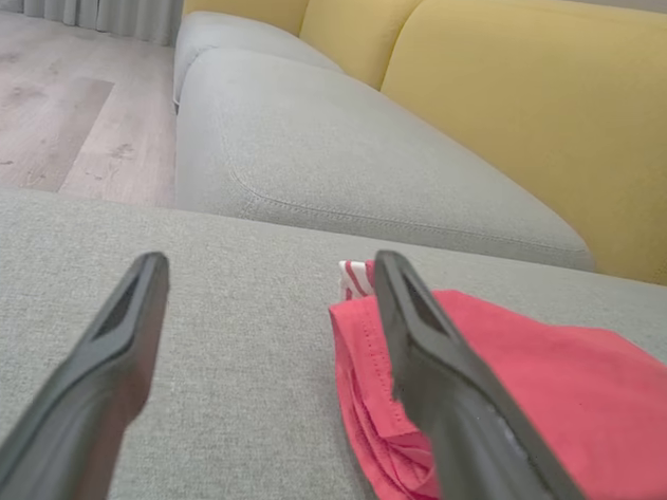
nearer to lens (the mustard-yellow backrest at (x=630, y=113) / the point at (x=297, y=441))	the point at (x=297, y=441)
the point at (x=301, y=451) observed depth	22.1 centimetres
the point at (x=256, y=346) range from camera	27.1 centimetres
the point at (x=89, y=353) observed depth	7.6 centimetres
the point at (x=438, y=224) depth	66.7 centimetres
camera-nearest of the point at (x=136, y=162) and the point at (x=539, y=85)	the point at (x=539, y=85)
